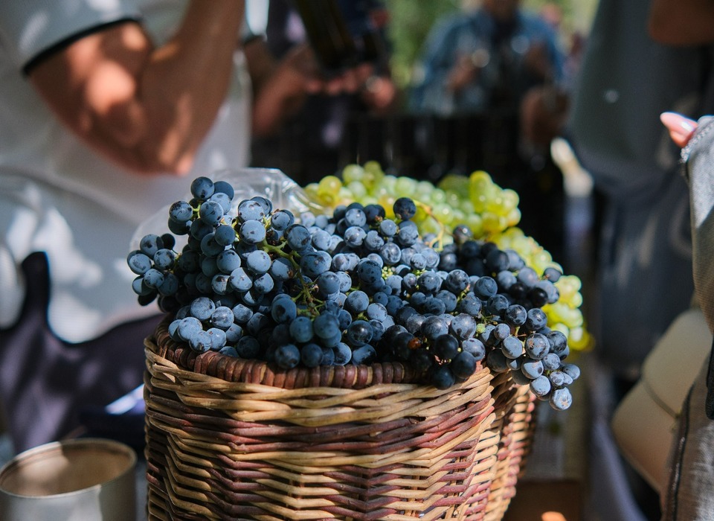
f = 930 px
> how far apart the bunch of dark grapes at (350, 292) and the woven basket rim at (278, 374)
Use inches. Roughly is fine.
Approximately 4in.
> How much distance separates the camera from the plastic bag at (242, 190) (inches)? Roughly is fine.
Approximately 35in.
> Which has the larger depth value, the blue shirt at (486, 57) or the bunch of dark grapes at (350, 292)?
The blue shirt.
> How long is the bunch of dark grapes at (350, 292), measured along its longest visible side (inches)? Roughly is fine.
Approximately 14in.
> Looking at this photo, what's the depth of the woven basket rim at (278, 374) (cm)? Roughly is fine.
Approximately 71cm.
